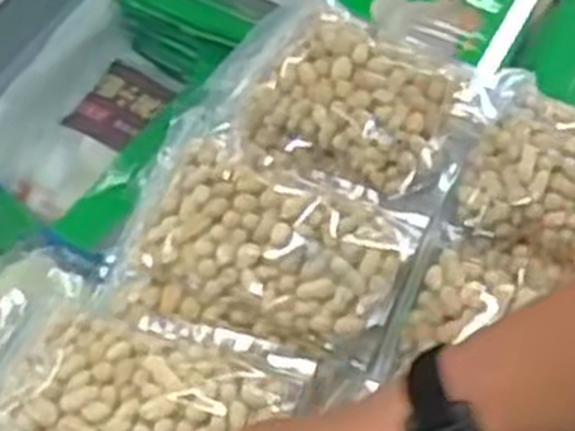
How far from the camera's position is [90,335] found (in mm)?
743

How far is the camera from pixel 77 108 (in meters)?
1.155

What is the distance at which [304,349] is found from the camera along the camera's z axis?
2.562 feet

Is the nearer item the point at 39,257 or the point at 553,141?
the point at 553,141

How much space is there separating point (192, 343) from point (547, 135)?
311mm

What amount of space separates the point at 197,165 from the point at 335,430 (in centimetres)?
33.6

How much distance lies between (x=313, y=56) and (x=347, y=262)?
0.188 m

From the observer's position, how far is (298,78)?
33.72 inches

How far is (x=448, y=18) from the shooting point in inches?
43.73

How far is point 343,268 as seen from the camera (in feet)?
2.516

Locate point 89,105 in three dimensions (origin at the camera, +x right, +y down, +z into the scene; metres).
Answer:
(-0.212, -0.119, 1.154)

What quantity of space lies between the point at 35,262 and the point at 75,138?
0.152 m

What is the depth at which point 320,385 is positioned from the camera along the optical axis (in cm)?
79.0

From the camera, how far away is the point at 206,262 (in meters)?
0.775

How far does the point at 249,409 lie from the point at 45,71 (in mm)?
546

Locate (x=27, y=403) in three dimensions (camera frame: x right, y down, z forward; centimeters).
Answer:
(-16.7, 12.0, 71.7)

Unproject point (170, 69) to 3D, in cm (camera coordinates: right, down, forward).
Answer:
(-13.1, -16.5, 119.9)

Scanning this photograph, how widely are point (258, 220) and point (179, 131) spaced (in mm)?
129

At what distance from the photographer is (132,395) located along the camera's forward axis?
2.327 feet
